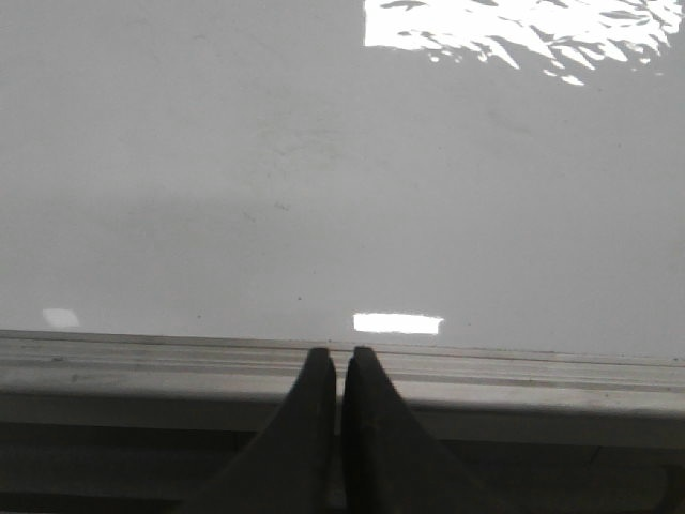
depth of the point at <187, 48>
No need to be exact. about 194 millimetres
How far does the point at <294, 40> lie from the point of view of this shot? No need to be exact. about 195 millimetres
Checking: how far is the point at <395, 130> from my camera right now? No need to be exact. about 193 millimetres
What's the depth to the point at <404, 169>? No need to be exact. about 192 millimetres
In the actual world, the point at <395, 130> is how far from the point at <236, 252>? No need to be exact. about 73 millimetres
dist the point at <636, 402> to the point at <36, 275>? No need to be exact. about 214 millimetres
